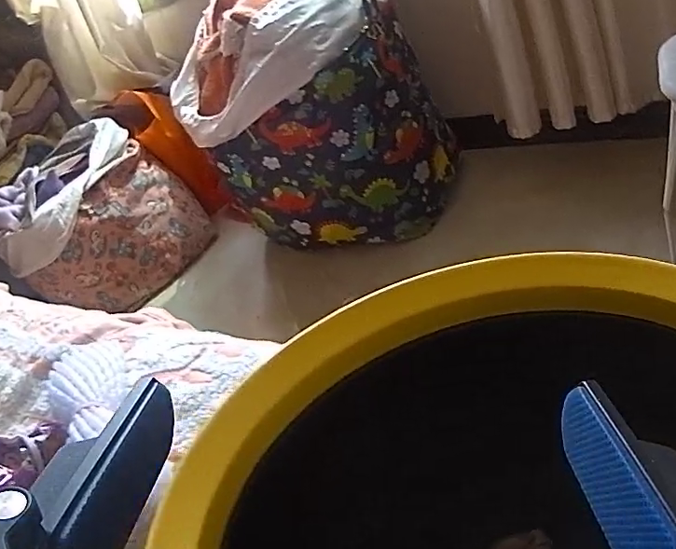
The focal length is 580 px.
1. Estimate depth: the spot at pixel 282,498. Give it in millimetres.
228 millimetres
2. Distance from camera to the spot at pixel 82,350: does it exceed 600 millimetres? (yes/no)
no
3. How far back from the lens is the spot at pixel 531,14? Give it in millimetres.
1000 millimetres
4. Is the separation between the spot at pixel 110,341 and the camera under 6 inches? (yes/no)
no
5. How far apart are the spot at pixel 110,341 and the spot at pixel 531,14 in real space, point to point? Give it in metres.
0.989 metres
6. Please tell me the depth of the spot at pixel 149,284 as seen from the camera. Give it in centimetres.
144.3 centimetres
